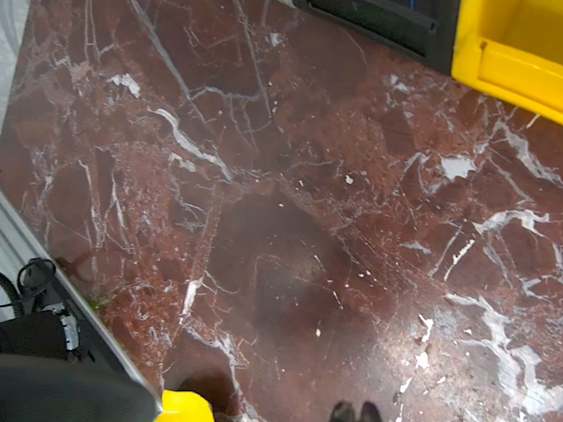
in the picture how much farther away the spot at pixel (255, 376) is than the spot at pixel (438, 328)
Report lengths in inches.
4.0in
How far into the scene is the spot at pixel (451, 327), counting from the camera? Report lengths in inches.
9.7in
Is the spot at pixel (399, 196) nearer the camera than the spot at pixel (108, 264) is?
Yep
Can you tell me whether the spot at pixel (110, 344) or the spot at pixel (438, 384) is closer to the camera?
The spot at pixel (438, 384)
Straight-line distance, the spot at pixel (438, 384) to the spot at pixel (110, 344)? Report lengths in inches.
14.3in
